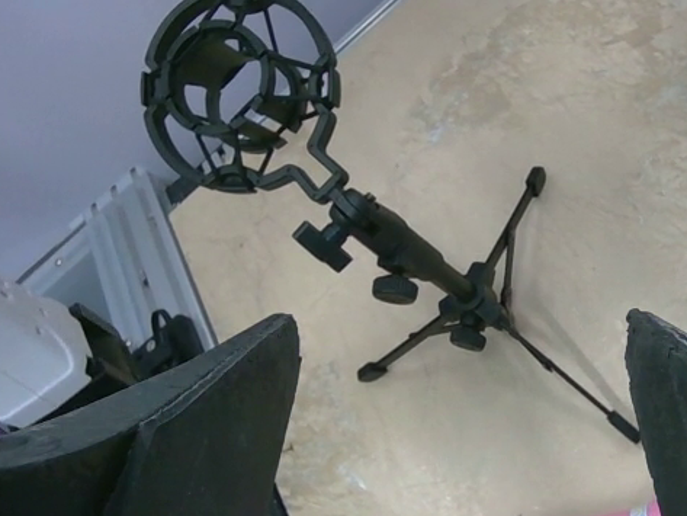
The range from the camera to point (628,260) is 15.2 inches.
Point (9,10) has a depth from the camera of 22.0 inches.
Comparing how far point (28,18) and point (599,356) are from the camera, the nearer is point (599,356).
Point (593,99) has a depth from the camera of 17.4 inches.
From the viewpoint of this photo, point (103,106) is 25.4 inches away.
In camera coordinates, point (558,375) has a depth of 15.2 inches.
